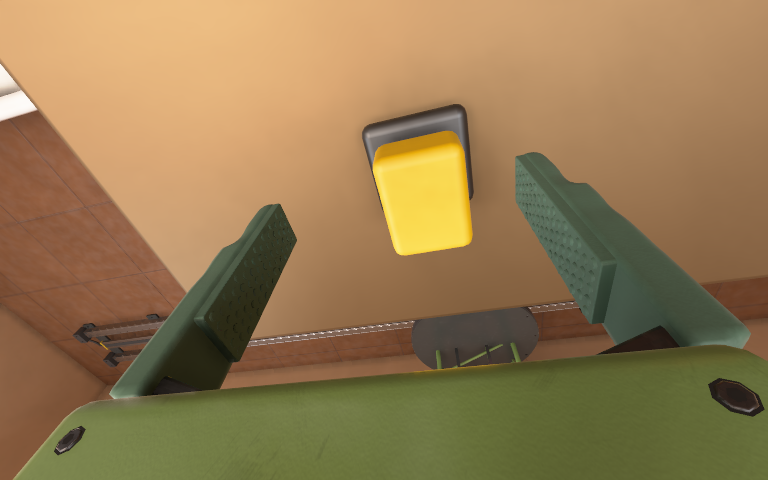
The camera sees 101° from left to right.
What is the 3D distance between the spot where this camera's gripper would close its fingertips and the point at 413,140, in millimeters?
89

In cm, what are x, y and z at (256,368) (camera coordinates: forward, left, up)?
(190.3, 76.4, -77.0)

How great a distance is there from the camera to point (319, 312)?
1.240 ft

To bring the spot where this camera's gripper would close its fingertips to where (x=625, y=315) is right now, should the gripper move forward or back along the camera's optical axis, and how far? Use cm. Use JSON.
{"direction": "back", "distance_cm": 7.2}

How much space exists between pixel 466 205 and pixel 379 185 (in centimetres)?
6.1

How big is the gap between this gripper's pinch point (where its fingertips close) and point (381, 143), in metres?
0.11

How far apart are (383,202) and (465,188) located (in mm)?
55

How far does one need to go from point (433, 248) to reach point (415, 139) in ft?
0.26

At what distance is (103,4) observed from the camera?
8.40 inches

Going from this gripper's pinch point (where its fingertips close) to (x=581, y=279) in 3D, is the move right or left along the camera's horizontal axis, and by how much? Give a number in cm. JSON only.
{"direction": "right", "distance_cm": 4.8}

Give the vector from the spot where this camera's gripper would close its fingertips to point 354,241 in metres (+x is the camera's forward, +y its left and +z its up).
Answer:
(0.170, 0.034, -0.019)

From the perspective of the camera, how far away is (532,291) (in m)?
0.34

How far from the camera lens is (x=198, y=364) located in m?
0.09

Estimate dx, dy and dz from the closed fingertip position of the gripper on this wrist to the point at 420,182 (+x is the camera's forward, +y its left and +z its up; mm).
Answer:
(60, -19, 20)

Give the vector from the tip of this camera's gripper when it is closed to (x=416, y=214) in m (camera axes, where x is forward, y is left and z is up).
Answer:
(0.074, -0.017, 0.001)

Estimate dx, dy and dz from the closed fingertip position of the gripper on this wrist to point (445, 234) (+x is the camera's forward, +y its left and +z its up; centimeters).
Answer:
(8.2, -3.9, -1.3)

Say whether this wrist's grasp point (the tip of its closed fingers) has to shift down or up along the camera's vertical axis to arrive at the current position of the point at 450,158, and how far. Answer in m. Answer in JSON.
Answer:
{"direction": "up", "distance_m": 0.033}

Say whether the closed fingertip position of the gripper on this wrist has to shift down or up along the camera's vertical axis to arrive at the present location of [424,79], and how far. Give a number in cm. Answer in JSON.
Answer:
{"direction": "up", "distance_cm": 9.9}

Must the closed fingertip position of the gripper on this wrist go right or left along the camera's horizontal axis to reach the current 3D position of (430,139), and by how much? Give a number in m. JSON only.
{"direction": "right", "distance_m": 0.026}

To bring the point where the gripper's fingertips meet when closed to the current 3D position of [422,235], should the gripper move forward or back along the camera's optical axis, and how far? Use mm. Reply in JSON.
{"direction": "forward", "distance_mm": 84}
